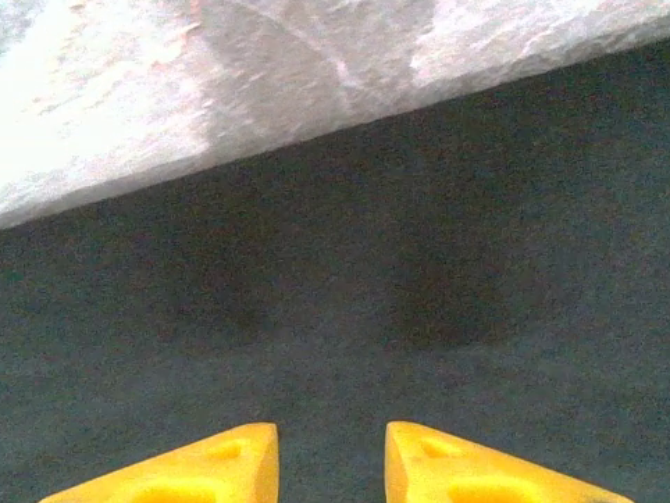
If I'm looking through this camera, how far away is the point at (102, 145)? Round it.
4 inches
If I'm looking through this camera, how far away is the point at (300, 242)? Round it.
4 inches
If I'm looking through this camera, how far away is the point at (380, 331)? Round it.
4 inches
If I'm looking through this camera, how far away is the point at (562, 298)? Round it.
4 inches
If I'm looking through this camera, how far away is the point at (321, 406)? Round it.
5 inches
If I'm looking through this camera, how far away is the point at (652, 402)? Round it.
5 inches
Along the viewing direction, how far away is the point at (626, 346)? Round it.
4 inches
